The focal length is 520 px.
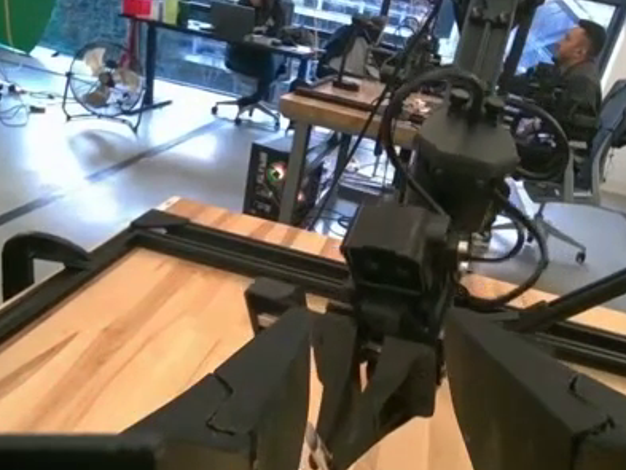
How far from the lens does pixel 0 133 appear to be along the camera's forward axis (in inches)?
138.73

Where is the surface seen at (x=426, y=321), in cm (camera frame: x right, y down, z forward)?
(6.6, 5.0, 29.5)

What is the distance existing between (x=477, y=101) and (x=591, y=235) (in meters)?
3.694

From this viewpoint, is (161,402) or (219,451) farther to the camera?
(161,402)

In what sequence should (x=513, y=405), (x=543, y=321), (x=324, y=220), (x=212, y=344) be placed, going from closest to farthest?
(x=513, y=405), (x=212, y=344), (x=543, y=321), (x=324, y=220)

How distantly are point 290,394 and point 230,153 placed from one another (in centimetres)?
396.0

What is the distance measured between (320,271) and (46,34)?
16.987ft

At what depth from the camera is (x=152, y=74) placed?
170.30 inches

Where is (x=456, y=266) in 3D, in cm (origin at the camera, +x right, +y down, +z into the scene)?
(8.8, 2.0, 31.3)

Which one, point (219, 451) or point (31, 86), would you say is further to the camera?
point (31, 86)

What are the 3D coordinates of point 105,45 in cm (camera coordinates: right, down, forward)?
(-164.7, -151.3, 419.5)

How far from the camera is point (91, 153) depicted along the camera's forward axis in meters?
3.463

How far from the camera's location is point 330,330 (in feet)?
0.998

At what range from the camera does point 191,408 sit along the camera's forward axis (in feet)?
0.210

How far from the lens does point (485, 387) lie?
0.271ft

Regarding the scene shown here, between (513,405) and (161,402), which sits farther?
(161,402)

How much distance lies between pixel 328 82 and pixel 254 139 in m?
2.141

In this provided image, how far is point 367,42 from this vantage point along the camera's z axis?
2.853m

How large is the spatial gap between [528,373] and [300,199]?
86.60 inches

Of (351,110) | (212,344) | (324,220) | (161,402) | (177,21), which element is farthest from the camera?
(177,21)

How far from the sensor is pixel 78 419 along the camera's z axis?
424 millimetres

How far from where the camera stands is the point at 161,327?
55.3cm

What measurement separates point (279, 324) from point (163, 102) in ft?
15.625
